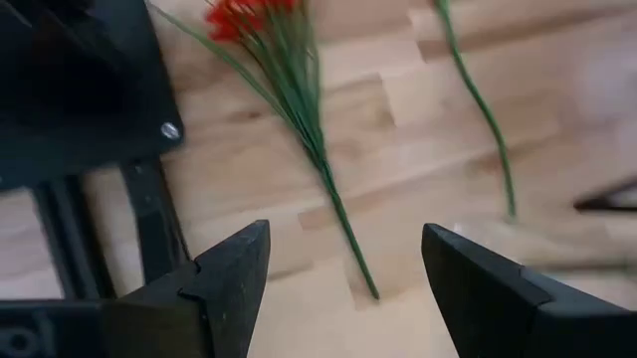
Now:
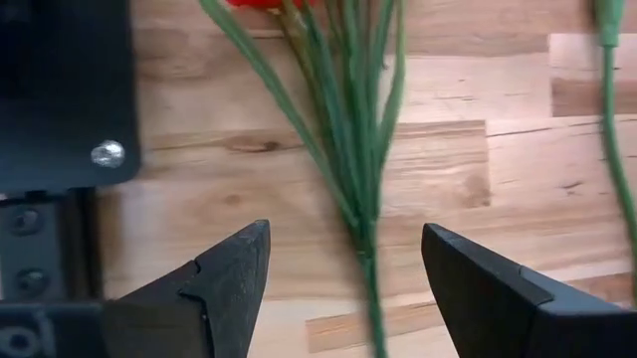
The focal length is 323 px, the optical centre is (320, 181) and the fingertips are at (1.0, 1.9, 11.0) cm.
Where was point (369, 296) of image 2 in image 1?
[332, 194]
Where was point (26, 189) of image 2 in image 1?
[127, 156]
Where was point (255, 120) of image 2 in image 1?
[243, 103]
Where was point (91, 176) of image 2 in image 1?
[159, 146]
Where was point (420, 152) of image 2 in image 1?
[342, 100]
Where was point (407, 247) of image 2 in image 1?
[346, 158]
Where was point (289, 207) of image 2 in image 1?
[272, 148]
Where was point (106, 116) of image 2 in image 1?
[161, 108]
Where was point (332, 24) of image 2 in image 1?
[272, 38]
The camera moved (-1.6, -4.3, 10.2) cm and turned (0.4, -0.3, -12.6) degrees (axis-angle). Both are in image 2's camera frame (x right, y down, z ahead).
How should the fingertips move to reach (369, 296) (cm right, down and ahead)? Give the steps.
In image 1: (332, 194)
Lens distortion: small
With the camera's turn undone = (332, 194) rotated by (-0.4, 0.3, 12.6) degrees = (330, 199)
Parallax in y = 199 - 296 = -97 px
Pixels from centre = 199 - 181 = 18 px
Depth = (focal length * move down - pixels from centre * move ahead) / parallax = (323 * (-4.3) - 18 * 10.2) / (-97) = (-1388.9 - 183.6) / (-97) = -1572.5 / (-97) = 16.2 cm
Right of the camera = (x - centre x) * depth / focal length = (369 - 320) * 16.2 / 323 = 2.5 cm
Down from the camera = (y - centre y) * depth / focal length = (296 - 181) * 16.2 / 323 = 5.8 cm
From the fingertips = (right, down, depth) - fingertips = (2.5, 5.8, 16.2) - (1.0, 1.9, 11.0) = (1.5, 3.9, 5.2) cm
Between the fingers? no
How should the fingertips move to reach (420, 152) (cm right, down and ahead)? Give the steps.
In image 1: (342, 100)
Lens distortion: small
With the camera's turn undone = (342, 100) rotated by (-0.4, 0.3, 12.6) degrees = (361, 109)
Parallax in x = 361 - 420 = -59 px
Pixels from centre = 361 - 320 = 41 px
Depth = (focal length * move right - pixels from centre * move ahead) / parallax = (323 * (-1.6) - 41 * 10.2) / (-59) = (-516.8 - 418.2) / (-59) = -935 / (-59) = 15.8 cm
Right of the camera = (x - centre x) * depth / focal length = (420 - 320) * 15.8 / 323 = 4.9 cm
Down from the camera = (y - centre y) * depth / focal length = (152 - 181) * 15.8 / 323 = -1.4 cm
From the fingertips = (right, down, depth) - fingertips = (4.9, -1.4, 15.8) - (1.0, 1.9, 11.0) = (3.9, -3.3, 4.8) cm
Between the fingers? no
